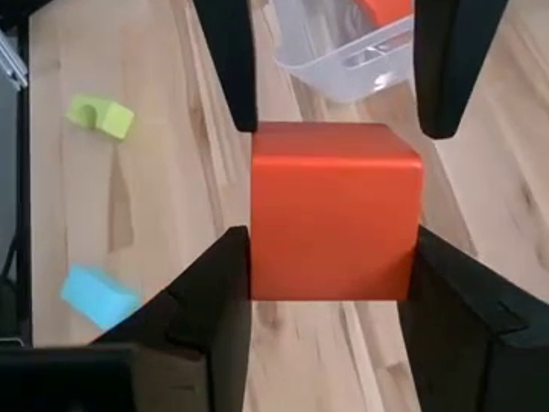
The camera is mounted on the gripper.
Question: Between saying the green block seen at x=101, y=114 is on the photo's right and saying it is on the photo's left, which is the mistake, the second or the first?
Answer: the first

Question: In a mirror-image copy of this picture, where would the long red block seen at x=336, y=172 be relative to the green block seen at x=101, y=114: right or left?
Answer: left

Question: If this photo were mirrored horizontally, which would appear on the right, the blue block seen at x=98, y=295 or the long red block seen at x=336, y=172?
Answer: the blue block

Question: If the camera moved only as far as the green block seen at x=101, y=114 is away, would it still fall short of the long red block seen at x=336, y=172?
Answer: no

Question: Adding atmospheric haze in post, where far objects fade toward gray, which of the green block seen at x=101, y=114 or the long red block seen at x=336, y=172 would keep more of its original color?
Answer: the long red block

